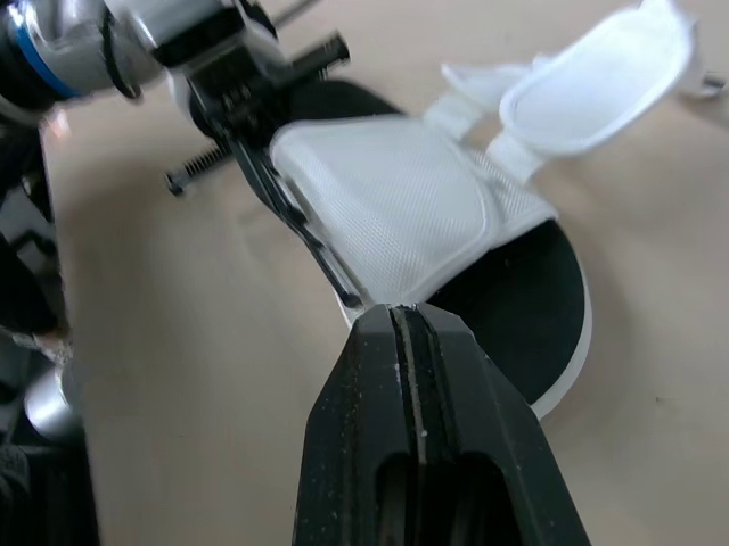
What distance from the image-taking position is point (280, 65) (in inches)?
8.88

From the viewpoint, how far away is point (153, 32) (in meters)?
0.179

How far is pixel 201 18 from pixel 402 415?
0.613 feet

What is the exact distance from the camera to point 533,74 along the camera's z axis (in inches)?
7.76

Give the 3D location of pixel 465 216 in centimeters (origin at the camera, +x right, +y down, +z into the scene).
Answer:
(3.8, -2.1, 16.4)

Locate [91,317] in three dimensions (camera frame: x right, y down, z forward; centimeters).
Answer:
(-16.1, 2.7, 25.9)

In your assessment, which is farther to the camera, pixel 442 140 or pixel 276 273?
pixel 276 273

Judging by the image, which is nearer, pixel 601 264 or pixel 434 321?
pixel 434 321

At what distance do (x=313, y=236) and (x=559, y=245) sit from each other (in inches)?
3.90

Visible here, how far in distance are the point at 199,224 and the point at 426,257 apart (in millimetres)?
180

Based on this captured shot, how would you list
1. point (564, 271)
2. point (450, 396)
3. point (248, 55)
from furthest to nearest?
point (248, 55) → point (564, 271) → point (450, 396)

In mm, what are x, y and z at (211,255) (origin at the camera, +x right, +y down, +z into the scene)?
(-91, -11, 264)

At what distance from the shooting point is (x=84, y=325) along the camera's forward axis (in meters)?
0.258

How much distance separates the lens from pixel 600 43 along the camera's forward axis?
0.636 ft

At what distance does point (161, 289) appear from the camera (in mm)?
256

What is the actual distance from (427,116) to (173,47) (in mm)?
115

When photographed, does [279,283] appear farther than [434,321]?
Yes

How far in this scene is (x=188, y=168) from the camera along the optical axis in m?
0.245

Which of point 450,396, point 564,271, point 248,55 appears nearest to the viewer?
point 450,396

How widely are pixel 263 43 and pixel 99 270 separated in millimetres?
173

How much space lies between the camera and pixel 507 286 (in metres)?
0.166

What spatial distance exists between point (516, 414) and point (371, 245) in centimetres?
10.8

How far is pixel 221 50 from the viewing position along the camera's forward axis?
0.654 feet
